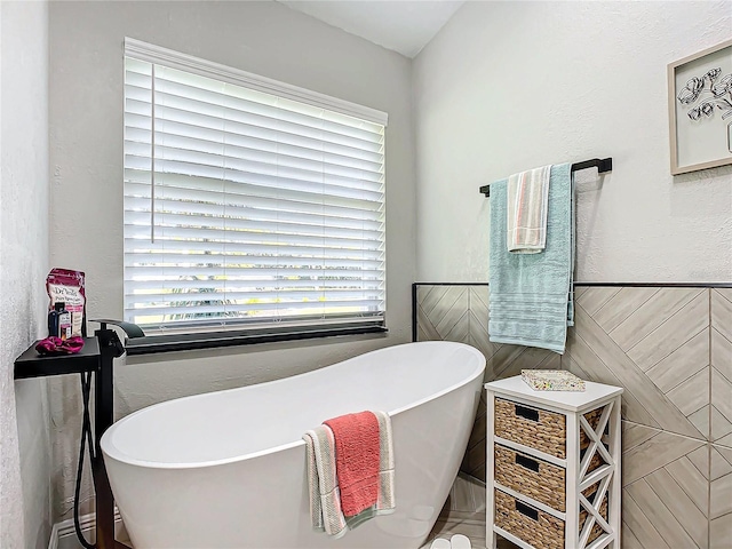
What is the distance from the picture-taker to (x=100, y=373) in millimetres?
1368

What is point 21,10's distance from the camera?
1111 millimetres

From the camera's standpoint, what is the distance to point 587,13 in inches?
70.1

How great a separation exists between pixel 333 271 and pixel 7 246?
162cm

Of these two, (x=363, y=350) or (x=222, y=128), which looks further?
(x=363, y=350)

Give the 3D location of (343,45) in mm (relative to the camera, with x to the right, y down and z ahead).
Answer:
(-139, -1431, 2488)

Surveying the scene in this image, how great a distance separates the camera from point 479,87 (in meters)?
2.30

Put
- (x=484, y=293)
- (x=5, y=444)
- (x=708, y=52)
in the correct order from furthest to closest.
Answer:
(x=484, y=293) > (x=708, y=52) > (x=5, y=444)

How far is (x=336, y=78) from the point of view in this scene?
8.07ft

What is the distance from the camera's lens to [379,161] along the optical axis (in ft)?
8.70

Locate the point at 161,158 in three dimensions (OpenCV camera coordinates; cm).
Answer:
(-97, -55, 189)

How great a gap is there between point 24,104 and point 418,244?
2.13 m

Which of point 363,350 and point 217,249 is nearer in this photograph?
point 217,249

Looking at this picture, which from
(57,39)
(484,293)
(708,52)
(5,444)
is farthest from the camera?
(484,293)

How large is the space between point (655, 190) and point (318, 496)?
5.48ft

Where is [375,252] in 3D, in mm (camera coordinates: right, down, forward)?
(64, -148, 2641)

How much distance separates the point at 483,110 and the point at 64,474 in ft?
8.84

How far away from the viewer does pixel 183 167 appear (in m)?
1.95

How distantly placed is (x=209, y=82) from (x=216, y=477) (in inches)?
71.7

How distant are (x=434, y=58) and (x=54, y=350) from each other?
2.58m

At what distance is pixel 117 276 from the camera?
1789mm

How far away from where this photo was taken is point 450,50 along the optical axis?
8.19 feet

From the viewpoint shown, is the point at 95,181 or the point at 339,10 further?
the point at 339,10
